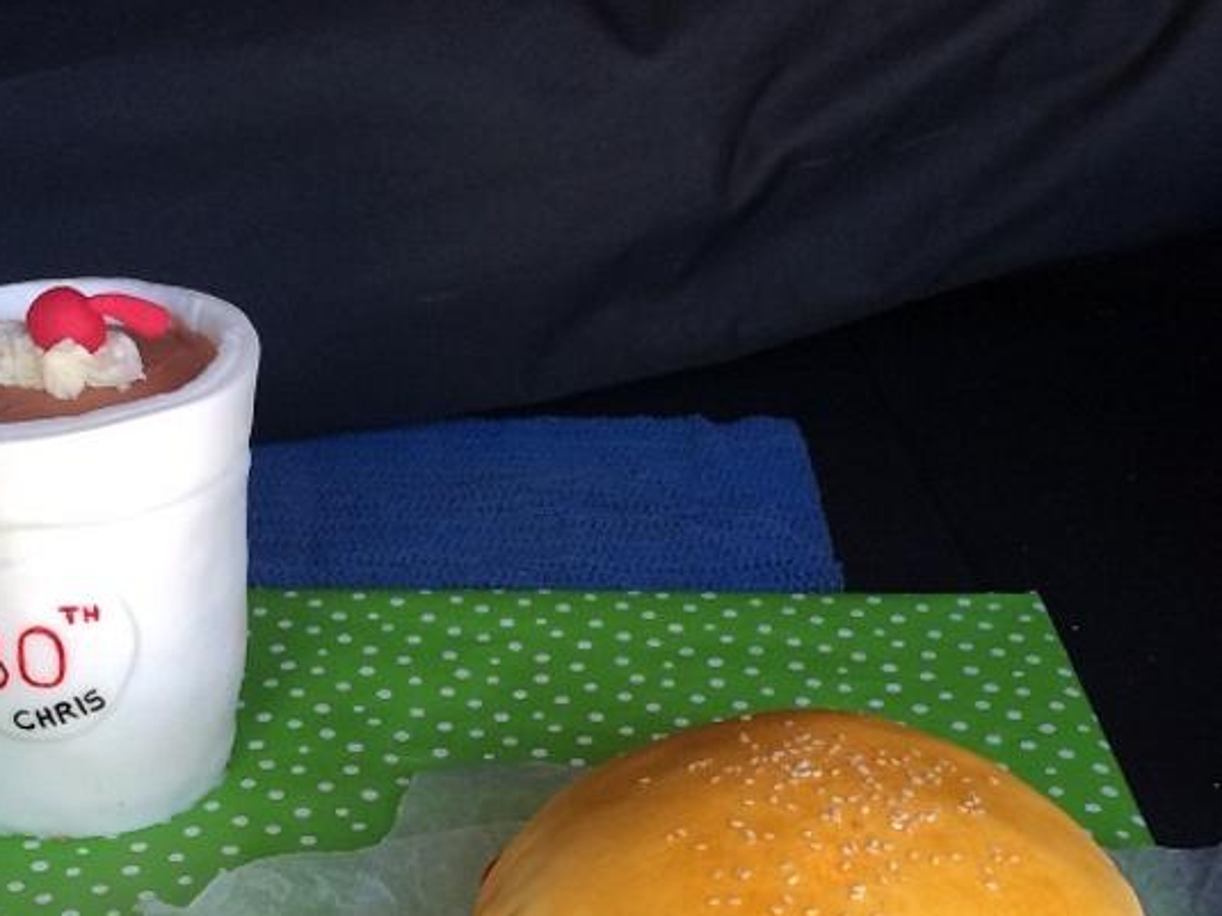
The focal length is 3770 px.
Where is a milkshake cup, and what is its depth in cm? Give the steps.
Pixel: (62, 576)
Edges: (21, 286), (97, 832)
Size in pixels = sqrt((97 - 21)^2 + (832 - 286)^2) = 551 px
Real size: about 19.0 cm
Depth = focal length * real size / size in pixels = 3770 * 19.0 / 551 = 130.0 cm
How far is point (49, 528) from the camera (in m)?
1.268
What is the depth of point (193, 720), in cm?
135.9
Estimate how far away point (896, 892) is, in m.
1.121
